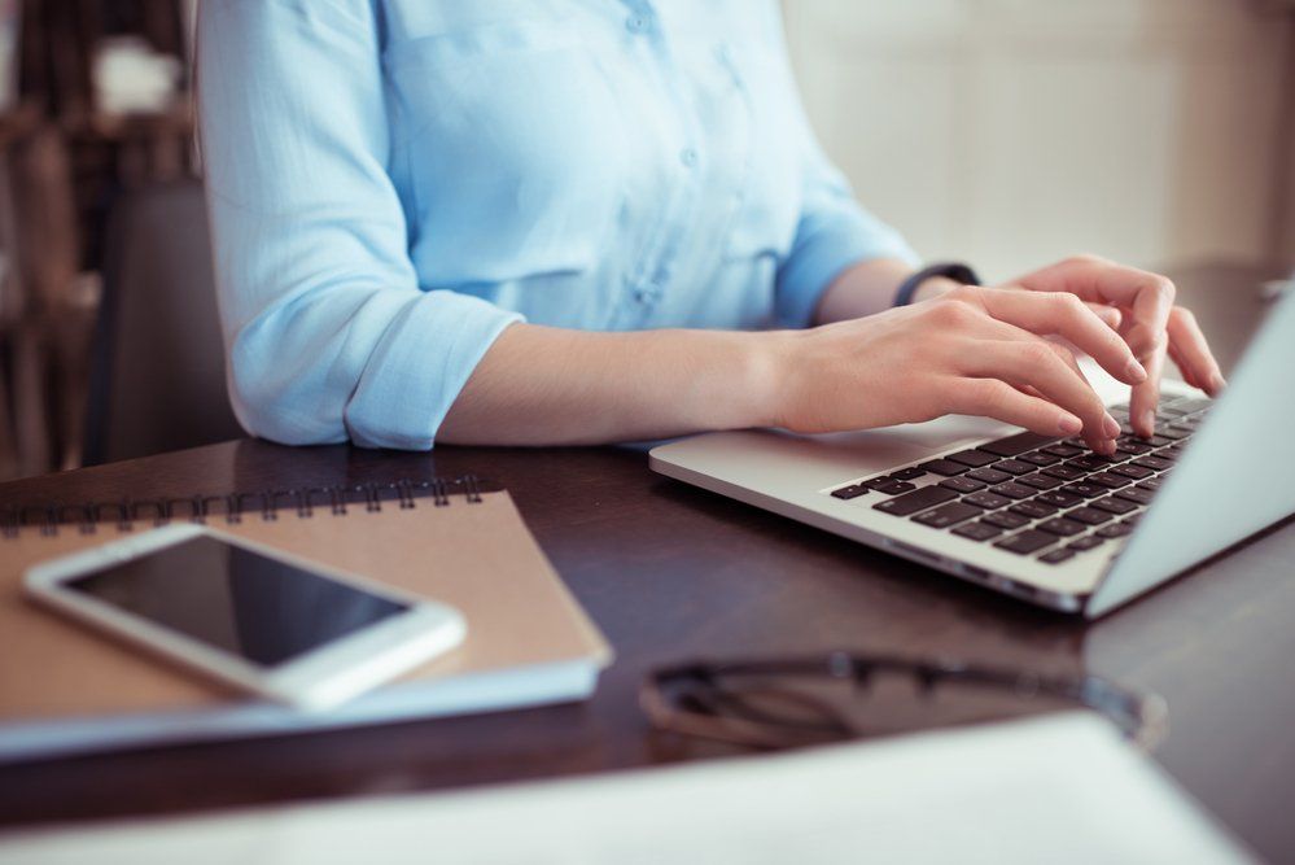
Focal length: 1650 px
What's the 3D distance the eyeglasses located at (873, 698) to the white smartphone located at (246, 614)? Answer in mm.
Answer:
180 mm
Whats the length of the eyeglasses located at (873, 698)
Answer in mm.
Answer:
146 mm
